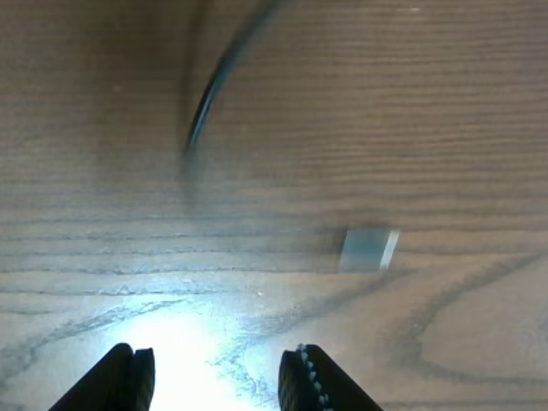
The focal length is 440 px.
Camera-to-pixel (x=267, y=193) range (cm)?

21.1

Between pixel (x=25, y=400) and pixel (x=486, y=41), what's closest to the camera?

pixel (x=25, y=400)

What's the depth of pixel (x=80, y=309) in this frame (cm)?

19.1

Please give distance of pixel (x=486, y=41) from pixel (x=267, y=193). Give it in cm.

13.4

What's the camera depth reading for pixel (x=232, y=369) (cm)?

21.6

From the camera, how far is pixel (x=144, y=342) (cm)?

20.1

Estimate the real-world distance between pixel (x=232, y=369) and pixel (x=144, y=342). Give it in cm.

4.6

